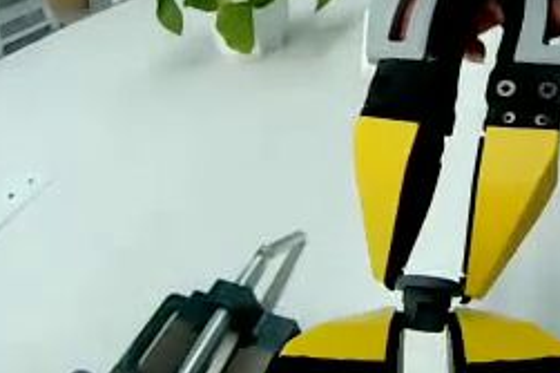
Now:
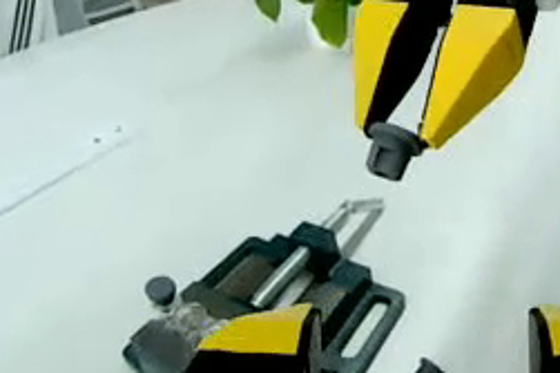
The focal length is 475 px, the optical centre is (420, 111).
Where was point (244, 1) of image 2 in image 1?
[153, 10]
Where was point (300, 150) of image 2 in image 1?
[214, 180]
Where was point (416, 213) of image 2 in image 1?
[341, 239]
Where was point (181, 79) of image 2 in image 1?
[91, 109]
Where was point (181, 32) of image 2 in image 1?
[91, 54]
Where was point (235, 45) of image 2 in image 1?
[143, 63]
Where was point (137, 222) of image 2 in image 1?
[59, 285]
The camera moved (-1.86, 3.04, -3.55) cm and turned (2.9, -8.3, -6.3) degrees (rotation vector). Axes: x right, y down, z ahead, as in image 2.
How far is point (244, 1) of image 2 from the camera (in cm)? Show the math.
Same point in image 1: (153, 10)
Lens distortion: too large to triangulate
Estimated depth ≈ 118.0 cm
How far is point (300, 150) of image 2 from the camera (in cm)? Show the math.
Same point in image 1: (214, 180)
Lens distortion: too large to triangulate
Estimated depth ≈ 50.0 cm
